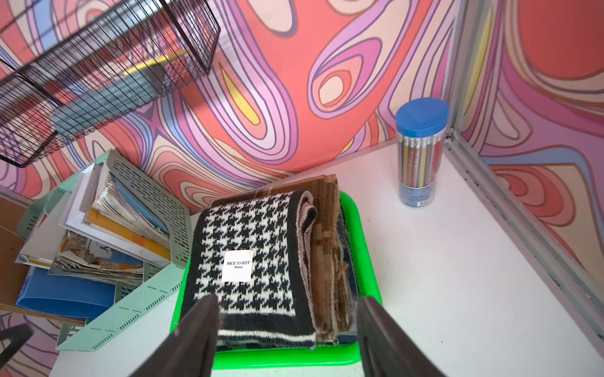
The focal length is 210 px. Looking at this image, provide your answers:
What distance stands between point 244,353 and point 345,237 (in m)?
0.23

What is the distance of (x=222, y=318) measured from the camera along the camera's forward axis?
0.28 meters

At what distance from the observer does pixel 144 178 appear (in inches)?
23.29

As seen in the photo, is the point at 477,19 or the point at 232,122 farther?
the point at 232,122

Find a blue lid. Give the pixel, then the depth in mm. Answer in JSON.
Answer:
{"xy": [423, 118], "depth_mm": 307}

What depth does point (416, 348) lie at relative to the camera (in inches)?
2.57

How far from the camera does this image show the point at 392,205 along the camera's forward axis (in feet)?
1.54

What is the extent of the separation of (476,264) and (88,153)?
89.5 cm

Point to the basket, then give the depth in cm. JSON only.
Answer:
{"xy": [287, 357], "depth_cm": 29.8}

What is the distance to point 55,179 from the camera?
601 millimetres

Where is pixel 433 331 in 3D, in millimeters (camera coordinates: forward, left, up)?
(330, -220, -210)

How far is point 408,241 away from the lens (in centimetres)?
41.5

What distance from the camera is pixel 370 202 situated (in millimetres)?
491

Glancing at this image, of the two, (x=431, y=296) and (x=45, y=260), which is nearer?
(x=431, y=296)

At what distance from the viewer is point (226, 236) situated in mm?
332

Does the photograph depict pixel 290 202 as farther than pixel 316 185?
No

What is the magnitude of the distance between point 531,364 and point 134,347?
2.410ft

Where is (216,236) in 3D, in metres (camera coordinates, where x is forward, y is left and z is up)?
(0.337, 0.122, -0.072)

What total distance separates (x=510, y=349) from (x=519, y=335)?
0.02 m

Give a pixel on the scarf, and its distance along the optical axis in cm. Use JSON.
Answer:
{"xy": [248, 254], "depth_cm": 30.8}
